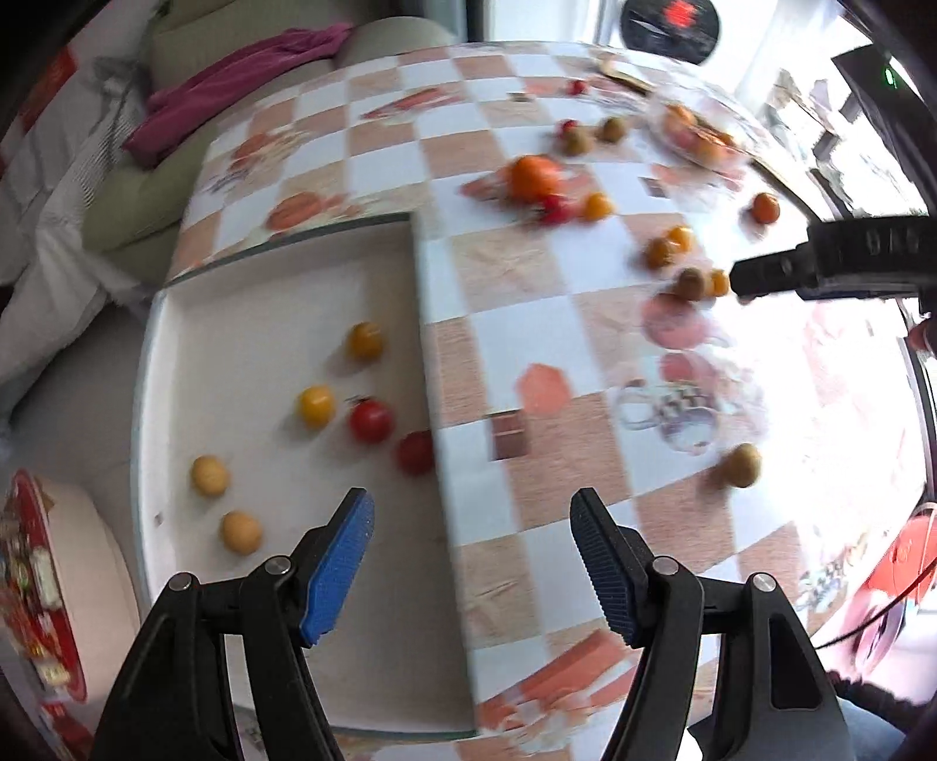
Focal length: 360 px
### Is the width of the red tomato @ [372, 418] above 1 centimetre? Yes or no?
Yes

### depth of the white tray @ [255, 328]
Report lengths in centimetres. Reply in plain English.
The range from the camera to the white tray @ [255, 328] is 21.1 centimetres.

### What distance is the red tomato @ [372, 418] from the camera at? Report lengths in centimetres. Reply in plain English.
Looking through the camera, the red tomato @ [372, 418] is about 17.4 centimetres away.

